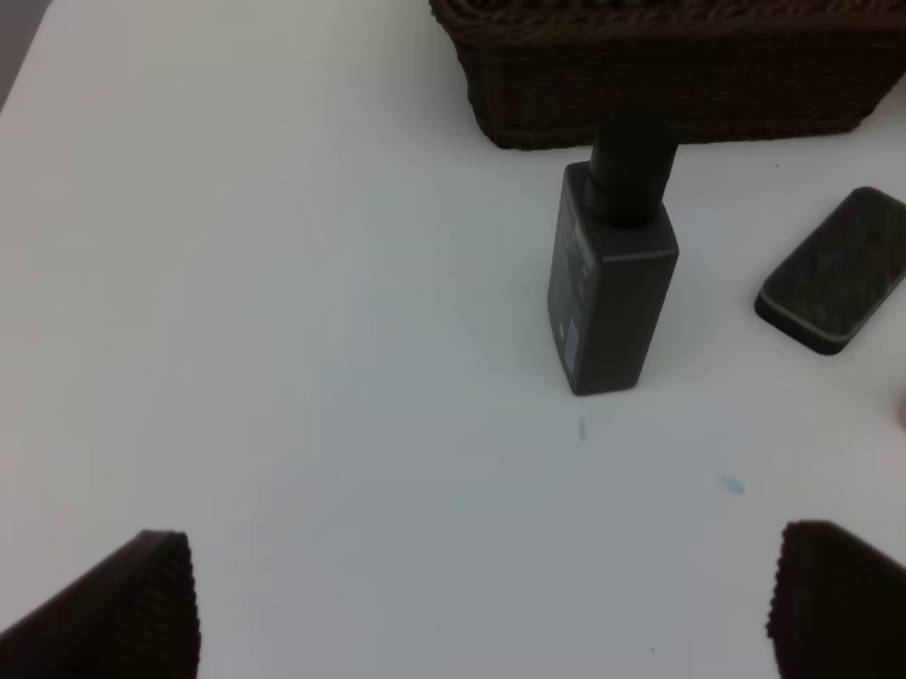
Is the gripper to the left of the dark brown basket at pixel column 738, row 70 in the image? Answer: Yes
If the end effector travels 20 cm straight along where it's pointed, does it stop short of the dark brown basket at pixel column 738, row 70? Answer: Yes
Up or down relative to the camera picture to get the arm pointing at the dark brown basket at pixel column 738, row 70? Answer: Up from the camera's view.
